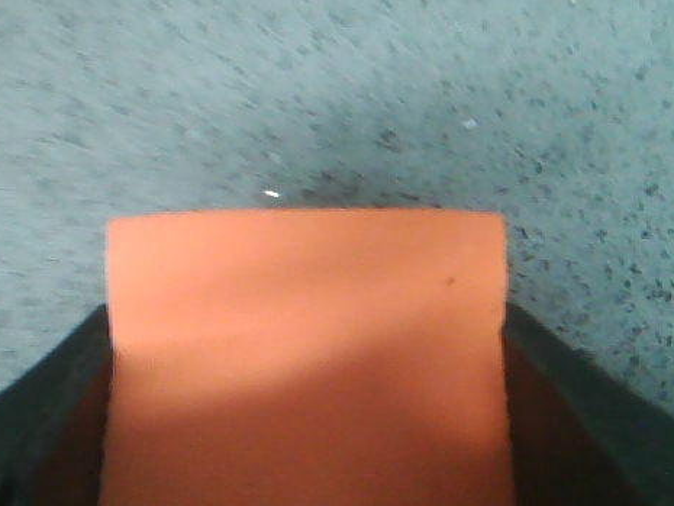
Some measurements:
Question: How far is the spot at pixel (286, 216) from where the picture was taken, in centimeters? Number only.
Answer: 10.2

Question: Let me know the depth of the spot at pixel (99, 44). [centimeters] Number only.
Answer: 19.4

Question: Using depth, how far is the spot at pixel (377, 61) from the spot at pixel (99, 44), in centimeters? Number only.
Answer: 7.9

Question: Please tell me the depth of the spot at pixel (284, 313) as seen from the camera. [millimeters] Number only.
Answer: 102

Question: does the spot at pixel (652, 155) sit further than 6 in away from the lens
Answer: yes

